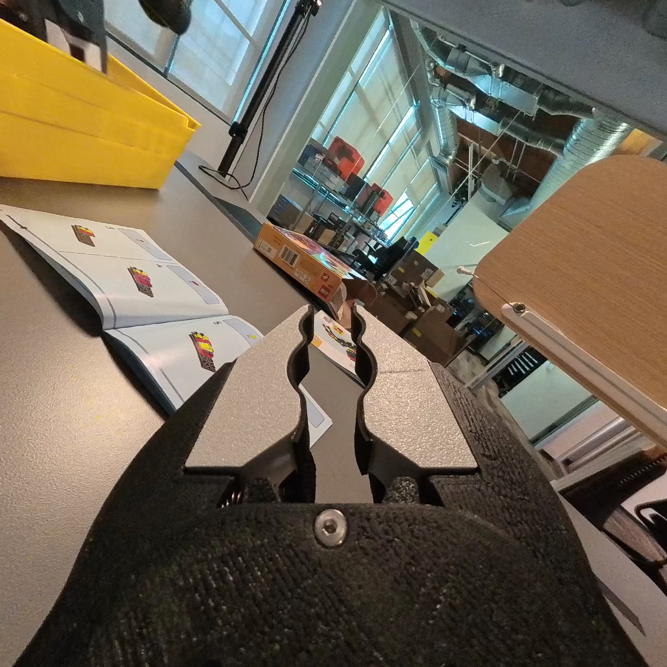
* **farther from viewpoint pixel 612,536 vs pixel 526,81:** pixel 526,81
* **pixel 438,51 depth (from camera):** 3.05 metres
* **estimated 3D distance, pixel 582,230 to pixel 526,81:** 3.66 metres
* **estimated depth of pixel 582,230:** 0.32 metres
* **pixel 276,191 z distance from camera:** 3.46 metres
